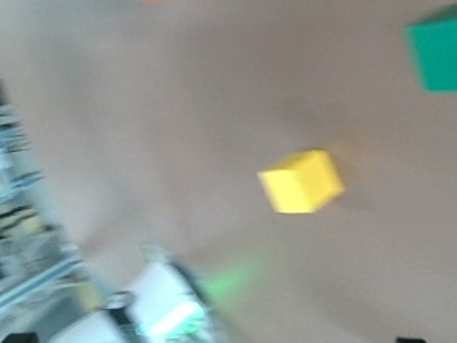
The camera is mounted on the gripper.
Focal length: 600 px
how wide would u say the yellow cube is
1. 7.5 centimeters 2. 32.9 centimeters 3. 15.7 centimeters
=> 1
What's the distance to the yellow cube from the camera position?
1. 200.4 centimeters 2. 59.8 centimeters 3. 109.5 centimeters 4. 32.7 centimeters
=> 2
